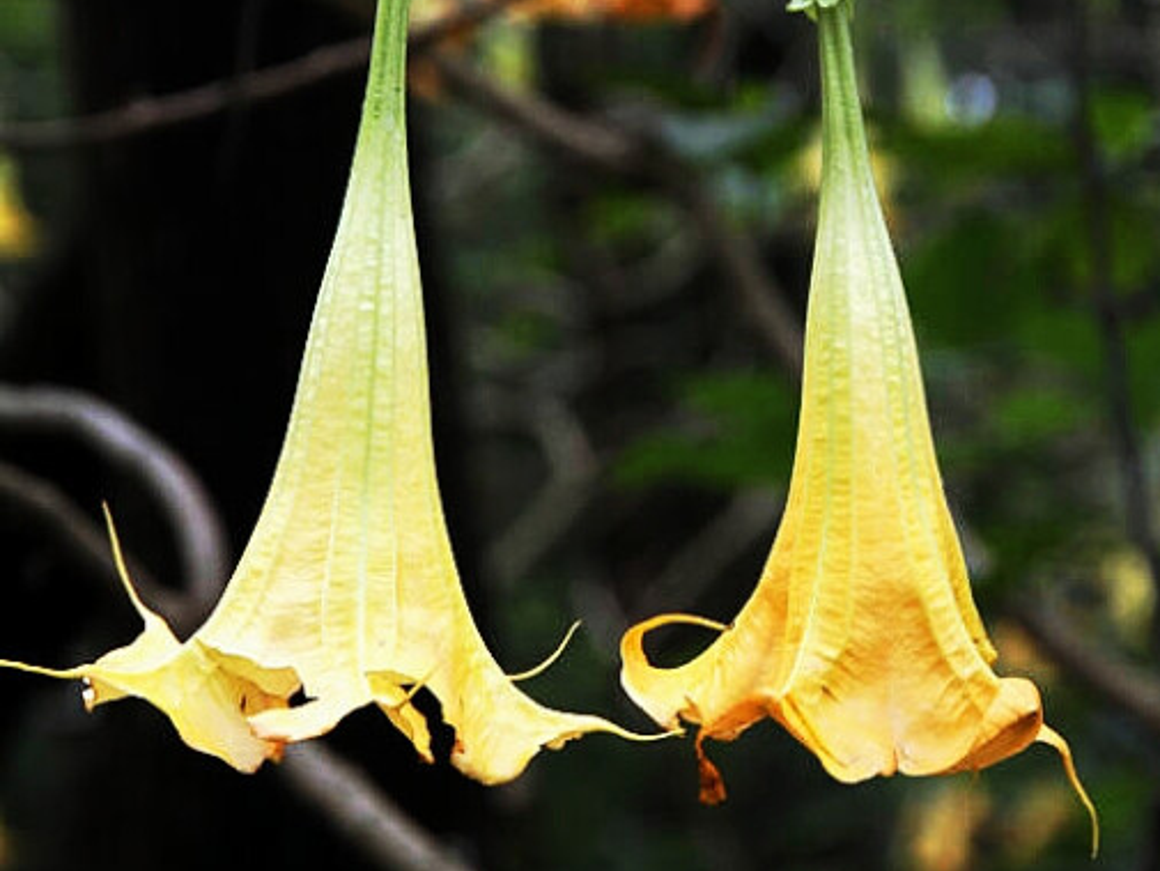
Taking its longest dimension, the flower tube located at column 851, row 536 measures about seventeen centimetres.
